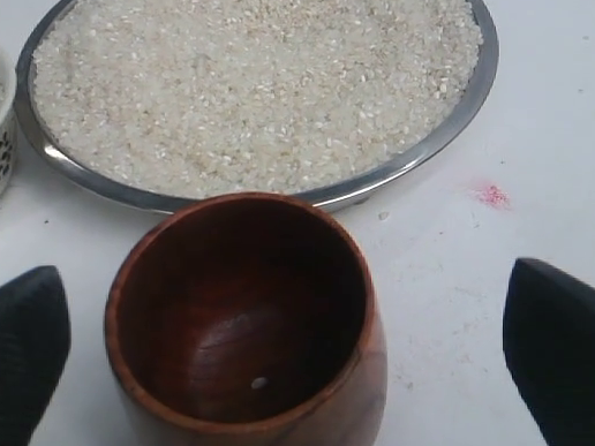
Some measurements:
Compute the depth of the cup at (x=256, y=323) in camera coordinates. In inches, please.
7.5 in.
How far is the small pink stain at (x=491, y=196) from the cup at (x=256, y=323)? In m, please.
0.126 m.
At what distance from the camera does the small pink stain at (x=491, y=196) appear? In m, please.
0.255 m.
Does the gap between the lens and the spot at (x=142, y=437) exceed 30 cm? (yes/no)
No.
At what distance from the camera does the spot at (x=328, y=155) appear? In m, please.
0.230 m.
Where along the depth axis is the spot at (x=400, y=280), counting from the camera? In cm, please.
23.1 cm.
